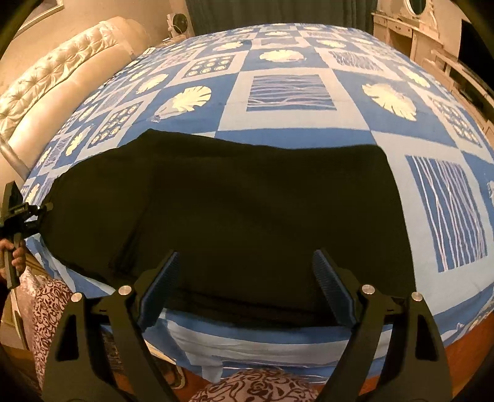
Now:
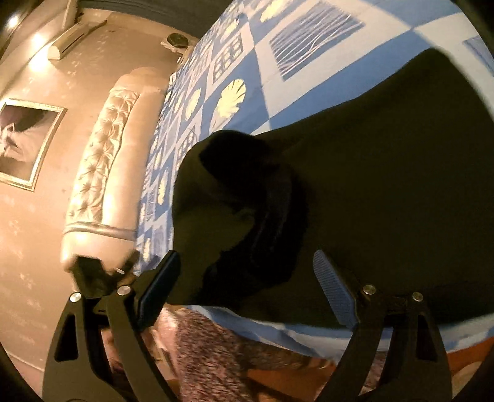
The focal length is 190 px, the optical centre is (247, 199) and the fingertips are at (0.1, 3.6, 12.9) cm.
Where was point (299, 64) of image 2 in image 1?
[267, 107]
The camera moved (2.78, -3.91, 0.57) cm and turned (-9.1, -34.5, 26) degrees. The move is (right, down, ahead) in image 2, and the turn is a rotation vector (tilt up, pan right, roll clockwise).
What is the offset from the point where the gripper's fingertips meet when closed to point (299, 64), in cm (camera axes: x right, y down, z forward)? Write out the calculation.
Same point in image 1: (267, 107)
Lens distortion: too large to triangulate
Depth ≈ 20.2 cm
Right of the camera ≈ 7.0 cm
Down from the camera ≈ -18.2 cm
From the fingertips = (right, down, depth) - fingertips = (7.0, -18.2, 20.2) - (0.1, 3.6, 12.9) = (6.9, -21.8, 7.3) cm
If I closed now, would that point be between the fingertips? no
